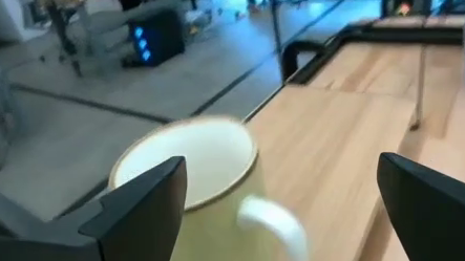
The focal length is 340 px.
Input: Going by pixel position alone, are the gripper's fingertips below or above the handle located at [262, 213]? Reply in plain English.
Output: The gripper's fingertips appear above the handle located at [262, 213] in the 2D image.
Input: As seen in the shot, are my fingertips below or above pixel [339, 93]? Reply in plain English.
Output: In the shot, the fingertips are below pixel [339, 93].
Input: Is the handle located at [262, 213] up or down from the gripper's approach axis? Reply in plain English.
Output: To aim directly at the handle located at [262, 213], the end effector must shift, in its own frame, down.
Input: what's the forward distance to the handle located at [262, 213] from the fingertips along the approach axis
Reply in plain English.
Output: Along the gripper's pointing direction, the handle located at [262, 213] lies ahead of the fingertips by 5.2 cm.
